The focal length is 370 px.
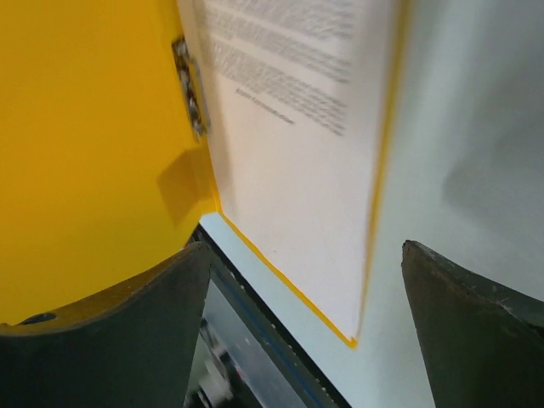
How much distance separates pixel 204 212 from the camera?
15.19 inches

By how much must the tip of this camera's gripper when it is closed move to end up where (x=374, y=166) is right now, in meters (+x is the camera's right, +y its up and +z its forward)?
(0.037, 0.037, 0.029)

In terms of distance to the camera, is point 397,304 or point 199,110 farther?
point 199,110

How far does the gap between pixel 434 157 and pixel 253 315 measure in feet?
1.407

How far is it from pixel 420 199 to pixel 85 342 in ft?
0.464

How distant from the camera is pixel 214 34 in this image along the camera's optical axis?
254 mm

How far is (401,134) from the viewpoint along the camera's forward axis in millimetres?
155

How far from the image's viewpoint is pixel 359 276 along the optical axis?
23.5cm

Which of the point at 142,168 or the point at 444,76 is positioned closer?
the point at 444,76

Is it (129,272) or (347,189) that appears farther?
(129,272)

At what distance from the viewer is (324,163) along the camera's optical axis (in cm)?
21.3

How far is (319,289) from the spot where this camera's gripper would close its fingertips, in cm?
16.1

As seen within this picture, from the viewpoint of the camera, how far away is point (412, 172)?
0.159 m

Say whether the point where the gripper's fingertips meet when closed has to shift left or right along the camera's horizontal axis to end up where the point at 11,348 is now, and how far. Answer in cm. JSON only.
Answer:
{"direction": "left", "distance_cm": 4.9}

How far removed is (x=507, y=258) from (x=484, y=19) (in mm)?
89

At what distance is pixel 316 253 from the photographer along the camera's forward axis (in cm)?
27.3

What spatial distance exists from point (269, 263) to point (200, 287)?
24.7 centimetres

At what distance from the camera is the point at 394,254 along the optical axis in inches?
7.73

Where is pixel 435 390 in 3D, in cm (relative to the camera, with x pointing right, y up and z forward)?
(5.1, -5.8, 10.8)

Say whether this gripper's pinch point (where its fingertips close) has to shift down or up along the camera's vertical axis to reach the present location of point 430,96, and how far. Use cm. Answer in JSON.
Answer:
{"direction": "up", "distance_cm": 5.9}

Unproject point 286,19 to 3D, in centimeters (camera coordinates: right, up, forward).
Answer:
(0.8, 9.3, 18.4)

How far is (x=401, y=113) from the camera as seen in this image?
0.150 m

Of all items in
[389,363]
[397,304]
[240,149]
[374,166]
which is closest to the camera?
[374,166]

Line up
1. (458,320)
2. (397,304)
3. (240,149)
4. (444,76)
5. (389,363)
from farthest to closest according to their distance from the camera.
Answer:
(240,149)
(389,363)
(397,304)
(444,76)
(458,320)

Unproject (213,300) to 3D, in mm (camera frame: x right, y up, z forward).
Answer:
(-105, -178, 686)

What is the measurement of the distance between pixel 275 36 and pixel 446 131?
110 millimetres

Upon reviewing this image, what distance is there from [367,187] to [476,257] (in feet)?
0.207
